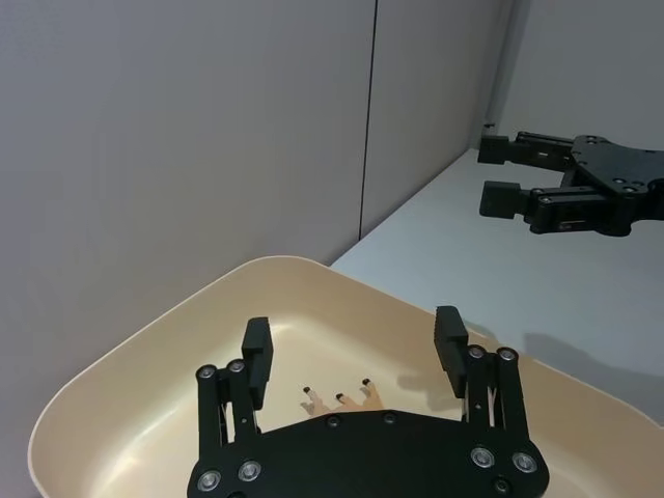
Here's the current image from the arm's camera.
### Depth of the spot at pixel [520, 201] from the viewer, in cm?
22.4

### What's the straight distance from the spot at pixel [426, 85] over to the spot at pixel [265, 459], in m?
0.545

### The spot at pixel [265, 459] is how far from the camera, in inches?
4.4

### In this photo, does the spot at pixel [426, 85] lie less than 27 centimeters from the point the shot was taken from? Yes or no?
no

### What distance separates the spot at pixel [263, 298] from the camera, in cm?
38.5

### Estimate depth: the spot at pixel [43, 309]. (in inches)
8.8

